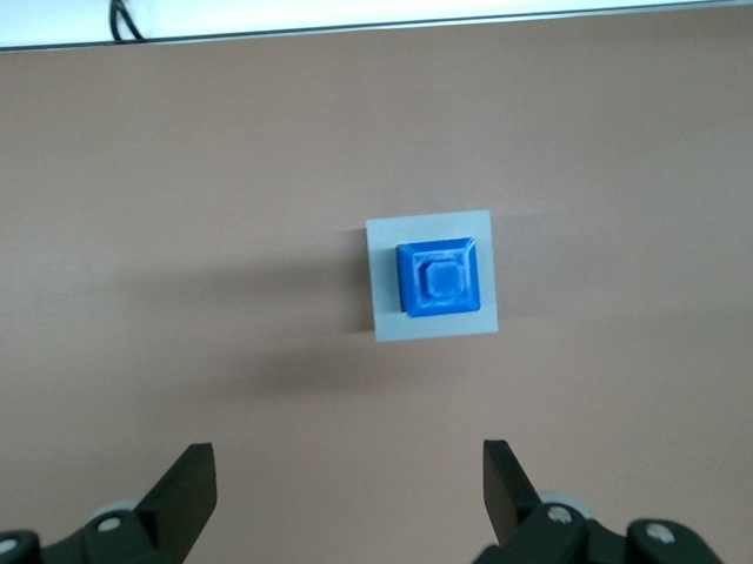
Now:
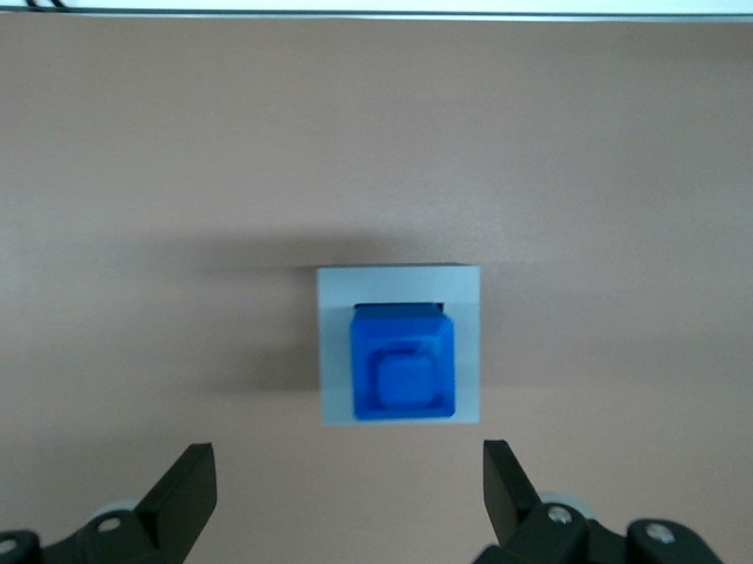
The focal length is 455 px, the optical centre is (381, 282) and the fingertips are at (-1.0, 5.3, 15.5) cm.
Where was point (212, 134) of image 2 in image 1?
[264, 131]
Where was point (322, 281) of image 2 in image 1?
[369, 229]
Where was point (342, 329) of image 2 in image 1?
[388, 265]
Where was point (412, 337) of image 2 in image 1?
[445, 252]
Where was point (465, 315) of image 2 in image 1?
[481, 247]
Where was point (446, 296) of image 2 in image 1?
[465, 234]
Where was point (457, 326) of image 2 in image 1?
[475, 255]
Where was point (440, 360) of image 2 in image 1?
[467, 266]
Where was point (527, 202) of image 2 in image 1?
[524, 165]
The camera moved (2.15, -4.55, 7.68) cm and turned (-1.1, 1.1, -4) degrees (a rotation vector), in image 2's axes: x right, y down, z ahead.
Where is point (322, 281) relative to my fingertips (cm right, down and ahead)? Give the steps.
In image 1: (369, 229)
Lens distortion: small
With the camera's turn undone = (369, 229) rotated by (1.1, -1.1, 4) degrees = (364, 219)
Shift in y = 219 - 281 = -62 px
Pixels from centre = 219 - 282 = -63 px
Depth = (focal length * move down - pixels from centre * move ahead) / shift = (455 * (-4.55) - (-63) * 7.68) / (-62) = (-2070.25 - (-483.84)) / (-62) = -1586.41 / (-62) = 25.6 cm
Right of the camera = (x - centre x) * depth / focal length = (322 - 381) * 25.6 / 455 = -3.3 cm
Down from the camera = (y - centre y) * depth / focal length = (281 - 282) * 25.6 / 455 = -0.1 cm
From the fingertips = (right, down, depth) - fingertips = (-3.3, -0.1, 25.6) - (-1.0, 5.3, 15.5) = (-2.3, -5.4, 10.1) cm
If I closed now, would that point be between the fingertips? no
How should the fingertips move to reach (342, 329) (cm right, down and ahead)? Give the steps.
In image 1: (388, 265)
Lens distortion: small
With the camera's turn undone = (388, 265) rotated by (1.1, -1.1, 4) degrees = (381, 256)
Shift in y = 256 - 329 = -73 px
Pixels from centre = 256 - 282 = -26 px
Depth = (focal length * move down - pixels from centre * move ahead) / shift = (455 * (-4.55) - (-26) * 7.68) / (-73) = (-2070.25 - (-199.68)) / (-73) = -1870.57 / (-73) = 25.6 cm
Right of the camera = (x - centre x) * depth / focal length = (342 - 381) * 25.6 / 455 = -2.2 cm
Down from the camera = (y - centre y) * depth / focal length = (329 - 282) * 25.6 / 455 = 2.6 cm
From the fingertips = (right, down, depth) - fingertips = (-2.2, 2.6, 25.6) - (-1.0, 5.3, 15.5) = (-1.2, -2.7, 10.1) cm
If I closed now, would that point be between the fingertips? no
